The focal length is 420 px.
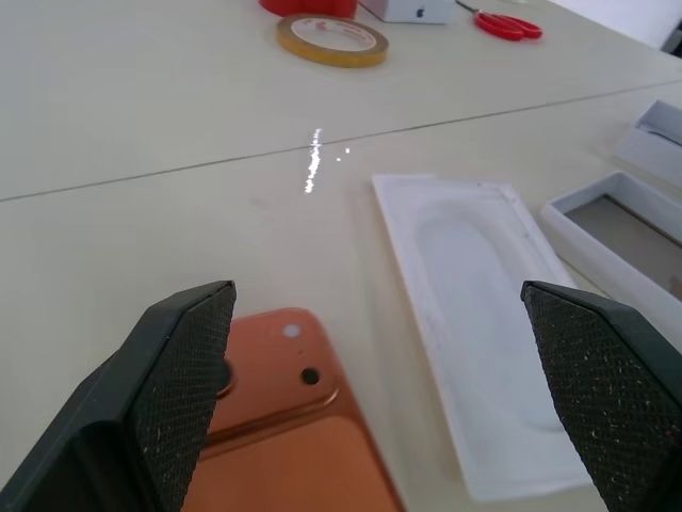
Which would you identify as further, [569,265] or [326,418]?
[569,265]

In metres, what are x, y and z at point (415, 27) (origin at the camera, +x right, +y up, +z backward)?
(0.086, 0.268, -0.481)

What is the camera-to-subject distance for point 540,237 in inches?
9.38

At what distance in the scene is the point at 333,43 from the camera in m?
0.394

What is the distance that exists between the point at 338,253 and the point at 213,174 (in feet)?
0.280

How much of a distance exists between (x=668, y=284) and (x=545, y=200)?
82 millimetres

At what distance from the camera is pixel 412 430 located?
0.148 m

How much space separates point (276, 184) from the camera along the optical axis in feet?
0.766

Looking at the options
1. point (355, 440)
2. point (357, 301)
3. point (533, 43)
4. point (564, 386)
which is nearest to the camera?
point (564, 386)

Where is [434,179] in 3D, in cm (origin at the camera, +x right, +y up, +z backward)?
(5.8, 4.9, -26.0)

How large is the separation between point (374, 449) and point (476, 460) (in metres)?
0.036

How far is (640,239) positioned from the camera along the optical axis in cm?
25.5

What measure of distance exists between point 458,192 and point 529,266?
0.063m

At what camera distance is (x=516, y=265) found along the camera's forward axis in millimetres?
218

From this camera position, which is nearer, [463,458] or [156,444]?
[156,444]

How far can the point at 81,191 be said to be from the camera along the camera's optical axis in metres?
0.203

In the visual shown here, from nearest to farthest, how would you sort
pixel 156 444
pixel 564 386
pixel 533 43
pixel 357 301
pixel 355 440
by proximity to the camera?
pixel 156 444 → pixel 564 386 → pixel 355 440 → pixel 357 301 → pixel 533 43

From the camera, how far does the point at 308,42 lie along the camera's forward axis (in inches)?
14.17

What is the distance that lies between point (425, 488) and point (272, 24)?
420 mm

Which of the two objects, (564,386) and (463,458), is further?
(463,458)

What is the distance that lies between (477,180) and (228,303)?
21.2cm

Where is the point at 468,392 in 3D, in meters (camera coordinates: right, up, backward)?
(0.049, -0.051, -0.161)

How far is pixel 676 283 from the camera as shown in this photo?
23.1 centimetres
